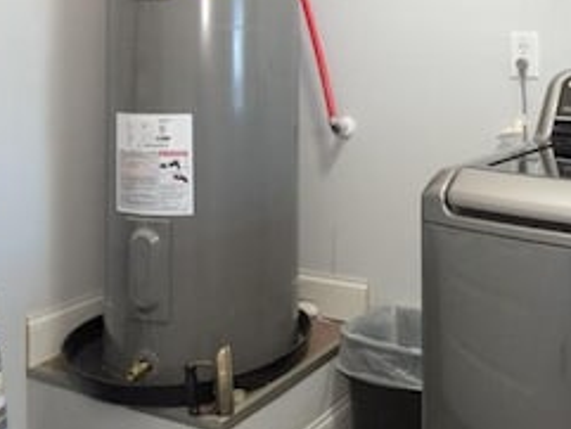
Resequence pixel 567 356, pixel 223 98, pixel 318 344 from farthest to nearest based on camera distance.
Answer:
pixel 318 344, pixel 223 98, pixel 567 356

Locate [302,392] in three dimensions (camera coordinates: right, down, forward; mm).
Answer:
(49, 433, 2033)

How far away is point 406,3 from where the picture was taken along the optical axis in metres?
2.16

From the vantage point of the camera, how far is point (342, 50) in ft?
7.54

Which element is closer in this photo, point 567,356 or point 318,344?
point 567,356

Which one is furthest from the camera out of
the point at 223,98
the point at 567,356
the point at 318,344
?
the point at 318,344

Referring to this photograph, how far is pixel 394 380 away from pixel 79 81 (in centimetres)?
112

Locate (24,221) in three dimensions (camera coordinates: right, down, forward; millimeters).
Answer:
(-631, 10, 2078)

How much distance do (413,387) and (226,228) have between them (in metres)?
0.59

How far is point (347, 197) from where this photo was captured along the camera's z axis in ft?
7.73

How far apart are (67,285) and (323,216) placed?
2.40 ft

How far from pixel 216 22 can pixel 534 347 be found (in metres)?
1.04

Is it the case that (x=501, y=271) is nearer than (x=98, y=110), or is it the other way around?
(x=501, y=271)

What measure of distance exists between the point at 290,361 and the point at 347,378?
16 cm

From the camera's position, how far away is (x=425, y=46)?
7.03 feet

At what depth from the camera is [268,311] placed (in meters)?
1.99

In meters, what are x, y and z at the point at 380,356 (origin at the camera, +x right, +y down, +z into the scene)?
(0.24, 0.35, 2.03)

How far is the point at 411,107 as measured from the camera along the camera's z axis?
7.20 feet

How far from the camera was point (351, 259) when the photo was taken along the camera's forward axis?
7.81 ft

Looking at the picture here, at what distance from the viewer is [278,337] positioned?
2.04m

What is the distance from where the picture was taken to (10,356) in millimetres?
2085
